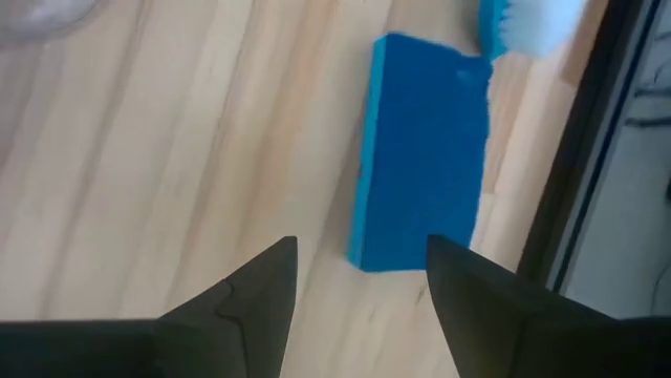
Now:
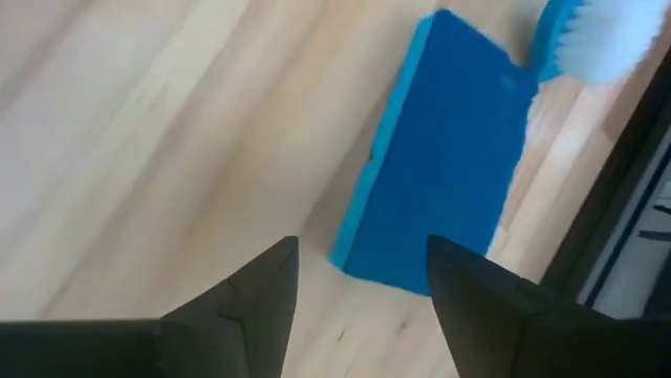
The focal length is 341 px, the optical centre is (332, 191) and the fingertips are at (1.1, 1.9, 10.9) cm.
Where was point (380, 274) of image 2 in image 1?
[390, 264]
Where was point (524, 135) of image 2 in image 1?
[488, 114]
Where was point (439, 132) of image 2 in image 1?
[413, 137]
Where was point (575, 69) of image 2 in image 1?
[520, 46]
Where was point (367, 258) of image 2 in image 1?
[377, 254]
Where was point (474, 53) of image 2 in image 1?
[428, 61]
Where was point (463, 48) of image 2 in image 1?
[418, 61]
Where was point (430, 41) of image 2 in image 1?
[387, 64]
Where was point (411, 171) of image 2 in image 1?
[397, 176]
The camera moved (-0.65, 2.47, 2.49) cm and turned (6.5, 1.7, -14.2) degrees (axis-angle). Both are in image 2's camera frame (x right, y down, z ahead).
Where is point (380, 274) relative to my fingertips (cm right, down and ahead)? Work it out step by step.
Match in image 1: (390, 264)
Lens distortion: small
Corrected for the turn = (390, 264) rotated by (-6.5, -1.7, 14.2) degrees = (356, 316)
Parallax in y = 316 - 274 = 42 px
Pixels from centre = 316 - 191 = 125 px
Depth = (focal length · move down - pixels from centre · move ahead) / parallax = (341 · 2.47 - 125 · 2.49) / 42 = (842.27 - 311.25) / 42 = 531.02 / 42 = 12.6 cm
Right of the camera = (x - centre x) · depth / focal length = (380 - 332) · 12.6 / 341 = 1.8 cm
Down from the camera = (y - centre y) · depth / focal length = (274 - 191) · 12.6 / 341 = 3.1 cm
Offset = (right, down, depth) - fingertips = (1.8, 3.1, 12.6) - (1.1, 1.9, 10.9) = (0.7, 1.2, 1.7) cm
Between the fingers? maybe
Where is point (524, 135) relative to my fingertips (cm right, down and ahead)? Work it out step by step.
Match in image 1: (488, 114)
Lens distortion: small
Corrected for the turn = (488, 114) rotated by (-6.5, -1.7, 14.2) degrees = (483, 192)
Parallax in y = 192 - 135 = 57 px
Pixels from centre = 192 - 191 = 1 px
Depth = (focal length · move down - pixels from centre · move ahead) / parallax = (341 · 2.47 - 1 · 2.49) / 57 = (842.27 - 2.49) / 57 = 839.78 / 57 = 14.7 cm
Right of the camera = (x - centre x) · depth / focal length = (524 - 332) · 14.7 / 341 = 8.3 cm
Down from the camera = (y - centre y) · depth / focal length = (135 - 191) · 14.7 / 341 = -2.4 cm
Offset = (right, down, depth) - fingertips = (8.3, -2.4, 14.7) - (1.1, 1.9, 10.9) = (7.2, -4.3, 3.8) cm
Between the fingers? no
